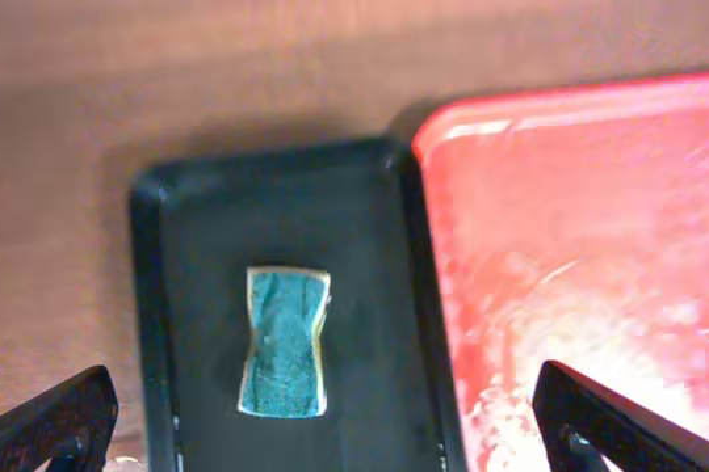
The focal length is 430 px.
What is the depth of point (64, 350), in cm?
29.6
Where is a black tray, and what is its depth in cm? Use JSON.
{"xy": [202, 262], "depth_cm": 30.1}
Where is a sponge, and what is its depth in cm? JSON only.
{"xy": [288, 342], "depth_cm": 27.0}
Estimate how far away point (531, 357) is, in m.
0.300
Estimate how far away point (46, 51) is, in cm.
32.7
